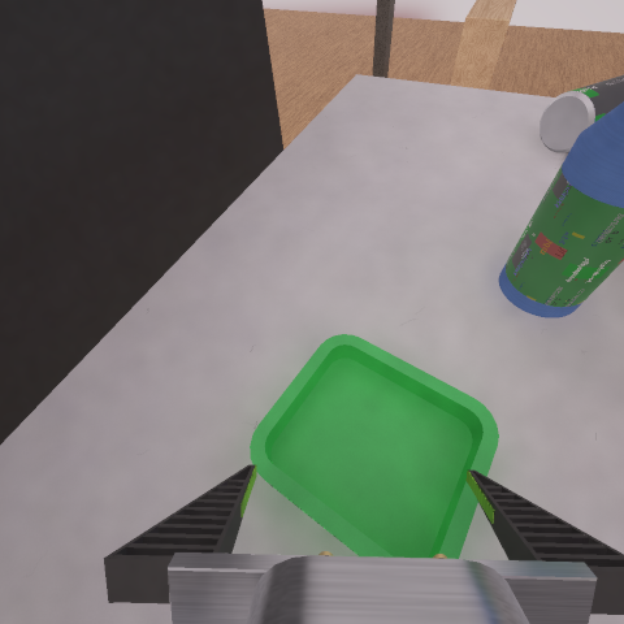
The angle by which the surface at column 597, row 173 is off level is 90°.
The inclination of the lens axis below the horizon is 53°.
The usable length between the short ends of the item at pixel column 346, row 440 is 105 mm.
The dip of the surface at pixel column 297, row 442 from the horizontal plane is 0°.
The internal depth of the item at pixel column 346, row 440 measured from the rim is 19 mm.
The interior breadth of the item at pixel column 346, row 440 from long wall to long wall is 89 mm.
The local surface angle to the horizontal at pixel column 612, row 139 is 60°.
